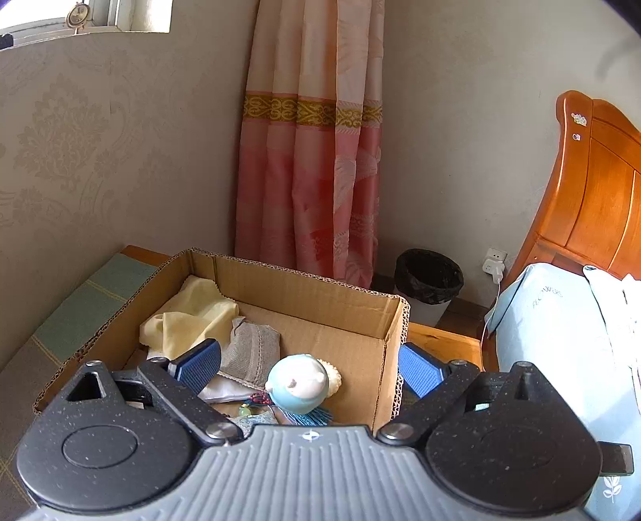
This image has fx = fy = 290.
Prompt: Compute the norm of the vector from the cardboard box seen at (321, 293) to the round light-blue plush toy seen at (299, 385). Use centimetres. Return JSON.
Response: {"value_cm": 11.1}

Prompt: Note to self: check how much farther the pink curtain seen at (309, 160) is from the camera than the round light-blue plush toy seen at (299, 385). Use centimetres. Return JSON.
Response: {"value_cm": 43.7}

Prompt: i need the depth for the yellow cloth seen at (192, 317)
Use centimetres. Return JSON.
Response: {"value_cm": 27.4}

